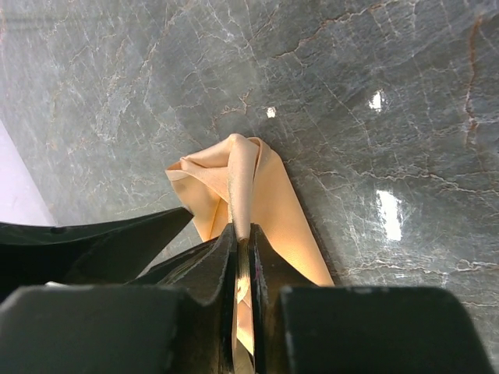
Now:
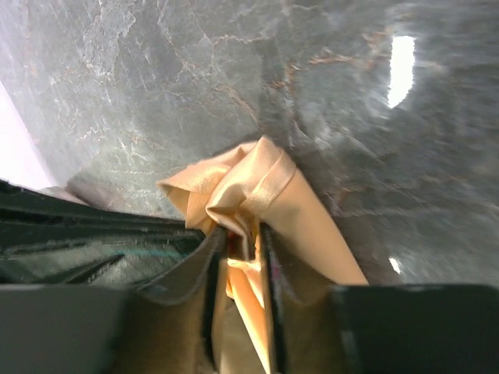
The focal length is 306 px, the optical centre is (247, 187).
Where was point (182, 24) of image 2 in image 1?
[157, 102]
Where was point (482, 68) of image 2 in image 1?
[282, 106]
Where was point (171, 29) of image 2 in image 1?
[151, 105]
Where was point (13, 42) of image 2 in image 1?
[39, 127]
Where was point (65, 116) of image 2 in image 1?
[79, 176]
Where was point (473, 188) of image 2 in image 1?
[300, 162]
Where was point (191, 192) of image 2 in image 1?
moved
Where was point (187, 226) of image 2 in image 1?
moved
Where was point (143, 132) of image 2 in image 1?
[138, 174]
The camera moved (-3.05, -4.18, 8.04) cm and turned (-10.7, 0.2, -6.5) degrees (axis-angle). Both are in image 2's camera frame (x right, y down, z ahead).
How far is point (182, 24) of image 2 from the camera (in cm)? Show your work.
Same point in image 1: (157, 102)
Lens distortion: small
Without the rotation = (157, 102) rotated by (10.7, -0.2, 6.5) degrees = (163, 25)
Parallax in x = 163 - 182 = -19 px
Pixels from centre = 163 - 247 = -84 px
Depth = (focal length * move right - pixels from centre * move ahead) / parallax = (306 * (-3.05) - (-84) * 8.04) / (-19) = (-933.3 - (-675.36)) / (-19) = -257.94 / (-19) = 13.6 cm
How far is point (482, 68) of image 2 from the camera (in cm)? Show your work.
Same point in image 1: (282, 106)
Lens distortion: small
Without the rotation = (282, 106) rotated by (10.7, -0.2, 6.5) degrees = (296, 46)
Parallax in x = 296 - 482 = -186 px
Pixels from centre = 296 - 247 = 49 px
Depth = (focal length * move right - pixels from centre * move ahead) / parallax = (306 * (-3.05) - 49 * 8.04) / (-186) = (-933.3 - 393.96) / (-186) = -1327.26 / (-186) = 7.1 cm
